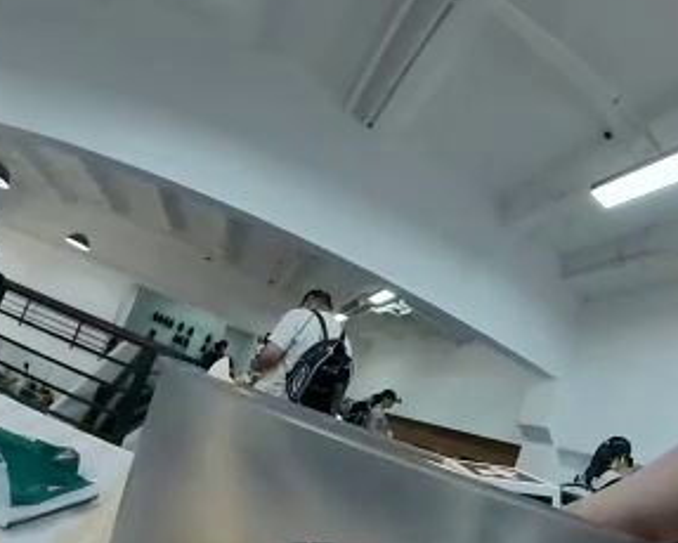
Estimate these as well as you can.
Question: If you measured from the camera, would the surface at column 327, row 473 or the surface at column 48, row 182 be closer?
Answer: the surface at column 327, row 473

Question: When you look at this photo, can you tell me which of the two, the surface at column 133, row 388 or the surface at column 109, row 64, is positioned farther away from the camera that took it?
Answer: the surface at column 109, row 64

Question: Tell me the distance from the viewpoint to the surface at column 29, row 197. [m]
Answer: around 5.39m

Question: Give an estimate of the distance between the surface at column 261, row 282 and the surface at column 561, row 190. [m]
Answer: around 4.64m

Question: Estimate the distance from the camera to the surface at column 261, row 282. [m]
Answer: around 6.22m

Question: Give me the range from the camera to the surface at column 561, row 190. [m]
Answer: around 3.26m

